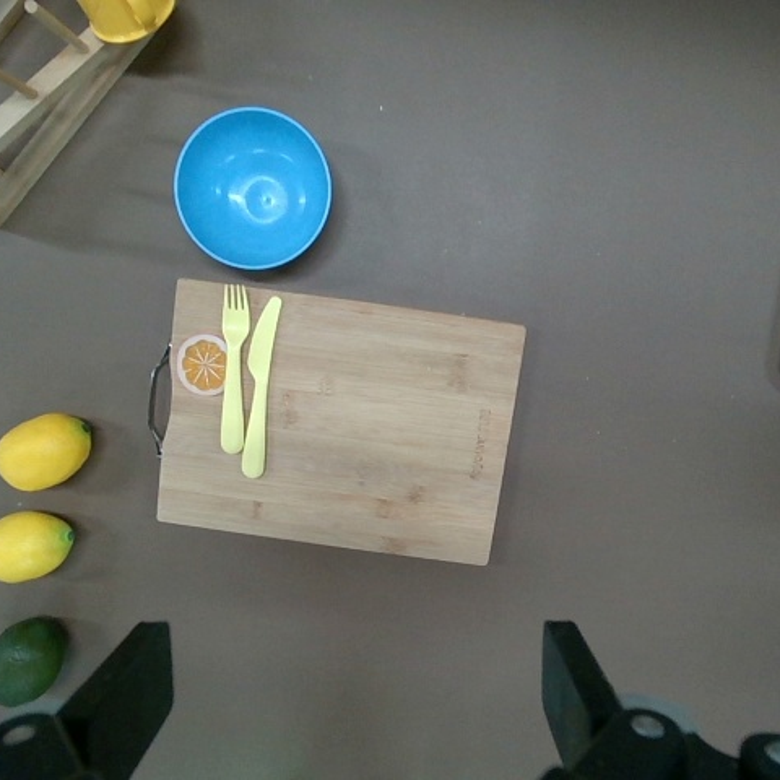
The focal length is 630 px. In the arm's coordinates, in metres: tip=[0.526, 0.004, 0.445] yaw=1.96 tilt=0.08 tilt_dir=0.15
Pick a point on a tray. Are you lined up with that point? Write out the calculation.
Tray: at (390, 407)
Spot straight below the gripper: (396, 386)
Offset right in the image ≈ -0.006 m
Offset up in the image ≈ -0.019 m
Image right, in the arm's axes = (cos(yaw), sin(yaw)) = (cos(1.96), sin(1.96)) = (-0.379, 0.925)
Image up, in the arm's axes = (-sin(yaw), cos(yaw)) = (-0.925, -0.379)
Move = offset right · image right + offset up · image up = -0.006 · (-0.379, 0.925) + (-0.019) · (-0.925, -0.379) = (0.020, 0.002) m
Goal = tip + move = (0.526, 0.004) + (0.020, 0.002) = (0.546, 0.006) m
Distance to move = √(0.020² + 0.002²) = 0.02010 m
Lined up (within 0.02 m)? 0.02010 ≥ 0.02, so no
